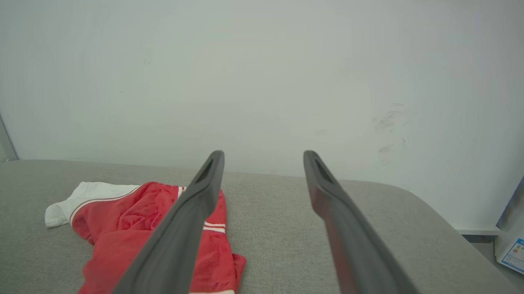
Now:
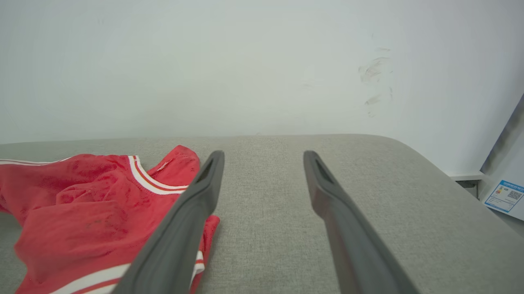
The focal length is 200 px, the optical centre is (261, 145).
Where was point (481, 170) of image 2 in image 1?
[497, 225]
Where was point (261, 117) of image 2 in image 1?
[278, 156]
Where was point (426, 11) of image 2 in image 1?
[437, 74]
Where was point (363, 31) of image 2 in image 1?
[378, 88]
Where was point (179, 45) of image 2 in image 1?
[213, 88]
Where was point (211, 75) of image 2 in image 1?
[237, 115]
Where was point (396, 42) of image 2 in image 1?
[408, 99]
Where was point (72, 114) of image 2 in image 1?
[107, 138]
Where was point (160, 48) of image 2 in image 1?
[195, 89]
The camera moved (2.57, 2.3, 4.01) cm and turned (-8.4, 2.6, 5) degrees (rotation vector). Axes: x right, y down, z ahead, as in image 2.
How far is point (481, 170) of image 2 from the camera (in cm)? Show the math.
In image 1: (497, 225)
Lens distortion: too large to triangulate
Depth ≈ 74.7 cm
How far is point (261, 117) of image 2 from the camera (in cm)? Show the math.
In image 1: (278, 156)
Lens distortion: small
With the camera's turn undone = (278, 156) rotated by (8.4, -2.6, -5) degrees = (269, 126)
Shift in y = 126 - 117 = 9 px, too small to triangulate
Depth ≈ 62.3 cm
